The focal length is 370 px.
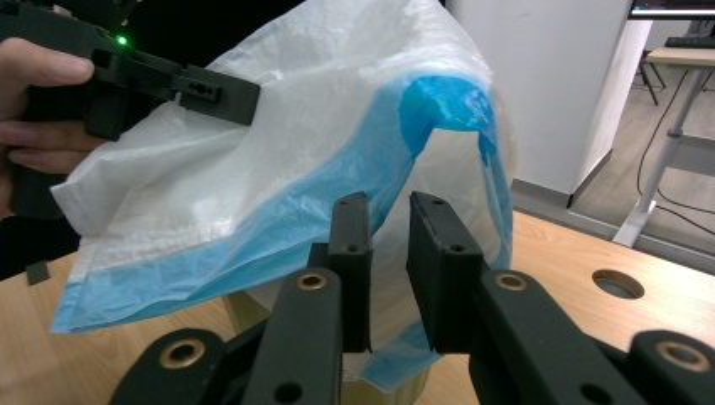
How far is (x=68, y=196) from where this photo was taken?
18.2 cm

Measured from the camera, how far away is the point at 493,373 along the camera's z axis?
0.068 m

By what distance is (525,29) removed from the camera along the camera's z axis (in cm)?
153.1

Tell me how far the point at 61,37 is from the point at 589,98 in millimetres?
1773

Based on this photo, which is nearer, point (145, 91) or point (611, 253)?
point (145, 91)

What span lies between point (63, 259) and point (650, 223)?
2024mm

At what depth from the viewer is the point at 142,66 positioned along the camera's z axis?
183 millimetres

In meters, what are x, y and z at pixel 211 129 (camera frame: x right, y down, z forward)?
(-0.078, -0.039, 0.198)

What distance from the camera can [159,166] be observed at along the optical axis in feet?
0.624

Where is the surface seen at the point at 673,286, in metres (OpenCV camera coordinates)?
(0.354, 0.094, 0.407)

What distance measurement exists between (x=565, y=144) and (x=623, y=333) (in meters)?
1.504

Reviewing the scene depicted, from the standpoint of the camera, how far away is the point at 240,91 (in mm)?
193

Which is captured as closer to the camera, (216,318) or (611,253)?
(216,318)

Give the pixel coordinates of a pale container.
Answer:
(243,309)

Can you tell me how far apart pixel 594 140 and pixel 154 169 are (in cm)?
196.4

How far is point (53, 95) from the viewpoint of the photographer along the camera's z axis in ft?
0.622

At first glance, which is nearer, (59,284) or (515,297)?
(515,297)

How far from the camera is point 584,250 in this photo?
464mm
